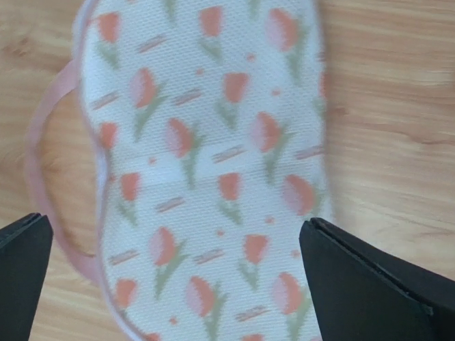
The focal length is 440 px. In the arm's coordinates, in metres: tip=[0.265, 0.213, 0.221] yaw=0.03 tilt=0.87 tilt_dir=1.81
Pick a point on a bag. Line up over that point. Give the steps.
Bag: pixel (194, 72)
Spot straight below the gripper: (236, 190)
Error right in the picture ≈ -0.029 m
Error up in the picture ≈ 0.086 m
Picture right, in the arm's axes = (cos(yaw), sin(yaw)) = (cos(0.03), sin(0.03)) = (1.000, 0.030)
Picture up, in the arm's axes = (-sin(yaw), cos(yaw)) = (-0.030, 1.000)
Move = error right × picture right + error up × picture up = -0.029 × (1.000, 0.030) + 0.086 × (-0.030, 1.000) = (-0.032, 0.085) m
Goal = tip + move = (0.265, 0.213) + (-0.032, 0.085) = (0.233, 0.298) m
Length of the move = √((-0.032)² + 0.085²) = 0.091 m
Already lined up (within 0.02 m)? 0.091 ≥ 0.02, so no
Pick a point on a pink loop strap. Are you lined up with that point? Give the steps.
Pink loop strap: pixel (63, 84)
Spot straight below the gripper: (236, 190)
Error right in the picture ≈ -0.153 m
Error up in the picture ≈ 0.090 m
Picture right, in the arm's axes = (cos(yaw), sin(yaw)) = (cos(0.03), sin(0.03)) = (1.000, 0.030)
Picture up, in the arm's axes = (-sin(yaw), cos(yaw)) = (-0.030, 1.000)
Move = error right × picture right + error up × picture up = -0.153 × (1.000, 0.030) + 0.090 × (-0.030, 1.000) = (-0.156, 0.085) m
Goal = tip + move = (0.265, 0.213) + (-0.156, 0.085) = (0.109, 0.298) m
Length of the move = √((-0.156)² + 0.085²) = 0.178 m
Lined up (within 0.02 m)? 0.178 ≥ 0.02, so no
